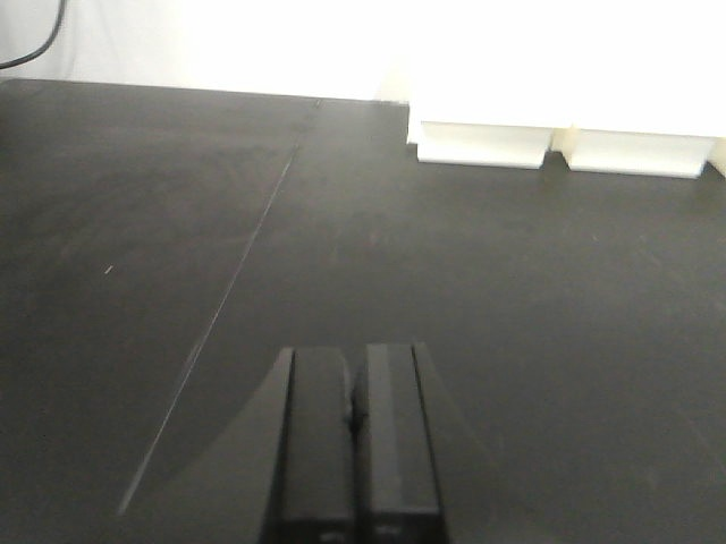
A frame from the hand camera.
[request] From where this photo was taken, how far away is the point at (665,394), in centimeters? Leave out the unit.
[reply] 32.4
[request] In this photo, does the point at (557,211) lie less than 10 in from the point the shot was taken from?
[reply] No
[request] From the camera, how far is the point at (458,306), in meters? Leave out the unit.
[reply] 0.385
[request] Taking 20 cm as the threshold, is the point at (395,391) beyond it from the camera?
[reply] No
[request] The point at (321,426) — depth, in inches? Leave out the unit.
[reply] 3.5
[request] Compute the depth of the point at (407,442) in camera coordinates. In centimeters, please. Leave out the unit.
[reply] 8.4
